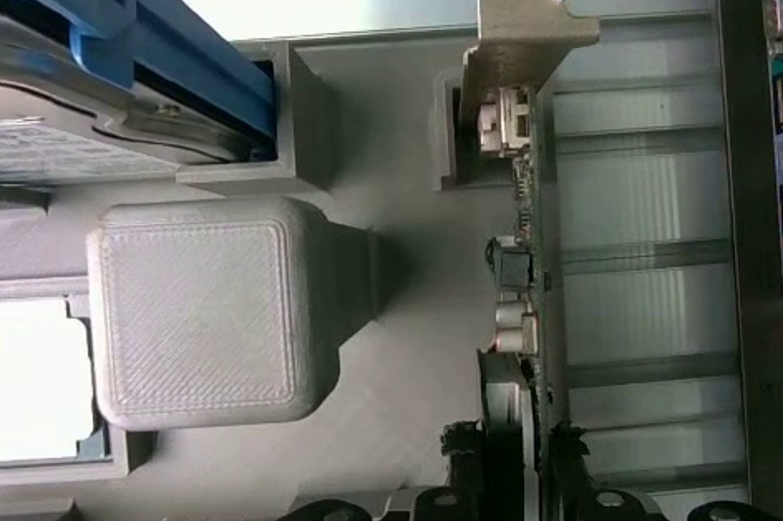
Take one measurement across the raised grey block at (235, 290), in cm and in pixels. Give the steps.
Actual size ≈ 2.8 cm
Endpoints: (229, 200), (244, 423)
Size in the image = √((244 - 229)² + (423 - 200)²) = 224 px
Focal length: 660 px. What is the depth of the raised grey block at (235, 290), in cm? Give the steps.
Depth = focal length · actual size / size in the image = 660 · 2.8 / 224 = 8.2 cm
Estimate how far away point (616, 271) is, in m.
0.228
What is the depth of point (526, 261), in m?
0.153
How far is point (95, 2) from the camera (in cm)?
8.8
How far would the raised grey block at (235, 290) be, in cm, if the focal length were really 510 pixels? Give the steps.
Depth = focal length · actual size / size in the image = 510 · 2.8 / 224 = 6.4 cm
